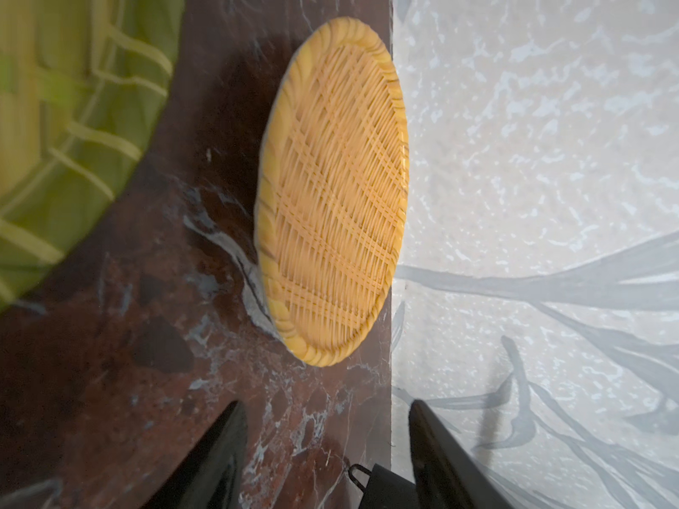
From this vantage point, how far off is the spot at pixel [270, 250]? Measure in cm. Format: JSON

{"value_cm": 10.5}

How far off is the spot at pixel [291, 260] from whoever took this picture? Measure in cm. Format: JSON

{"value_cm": 13.2}

Next: the spot at pixel [346, 315] or the spot at pixel [437, 159], which is closer to the camera? Format: JSON

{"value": "spot at pixel [346, 315]"}

Quick sanity check: the spot at pixel [27, 82] more than 3 cm out from the camera? Format: JSON

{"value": true}

